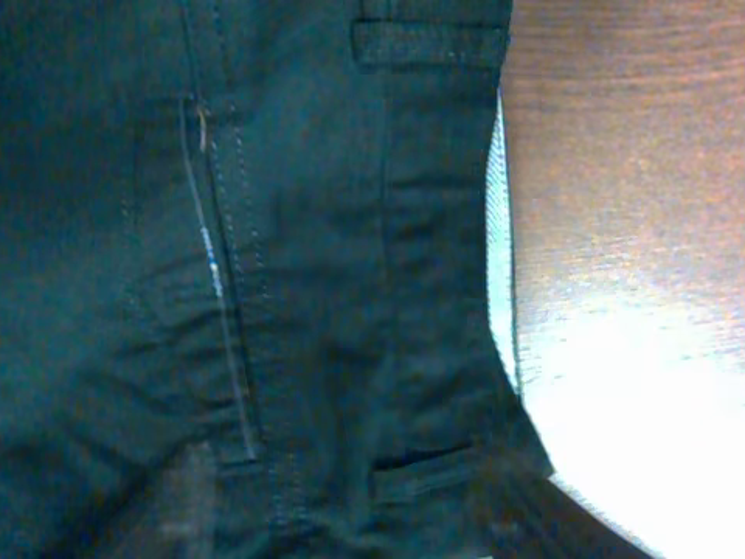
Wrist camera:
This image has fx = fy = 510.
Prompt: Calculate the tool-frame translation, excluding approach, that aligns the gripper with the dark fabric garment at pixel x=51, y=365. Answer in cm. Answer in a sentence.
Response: The gripper should go 12.0 cm to the left and 4.9 cm down.

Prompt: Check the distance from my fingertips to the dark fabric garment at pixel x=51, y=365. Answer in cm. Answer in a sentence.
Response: Distance is 16.2 cm.

